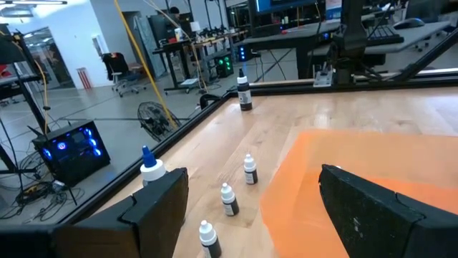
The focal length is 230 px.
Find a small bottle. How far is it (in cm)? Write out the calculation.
Pixel: (227, 196)
Opposite edges: (225, 182), (233, 215)
Apparent size = sqrt((233 - 225)**2 + (215 - 182)**2) = 34 px
Physical size ~ 4.6 cm
Distance from the camera = focal length * physical size / apparent size = 230 * 4.6 / 34 = 31.1 cm
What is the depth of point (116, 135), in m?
3.055
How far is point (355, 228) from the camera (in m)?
0.080
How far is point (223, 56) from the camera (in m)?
4.788
